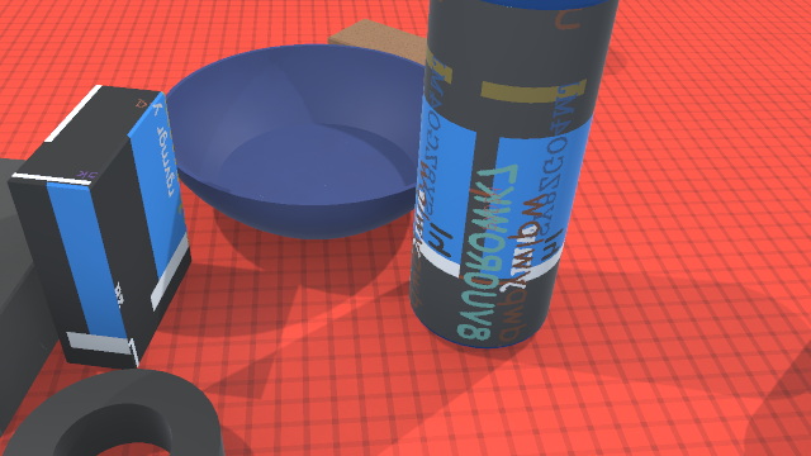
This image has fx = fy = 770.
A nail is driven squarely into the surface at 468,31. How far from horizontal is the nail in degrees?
0
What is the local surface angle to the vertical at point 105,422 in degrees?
0
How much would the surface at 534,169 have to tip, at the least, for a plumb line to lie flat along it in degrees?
0
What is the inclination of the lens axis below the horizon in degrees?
38
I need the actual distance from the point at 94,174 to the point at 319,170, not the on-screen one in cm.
14
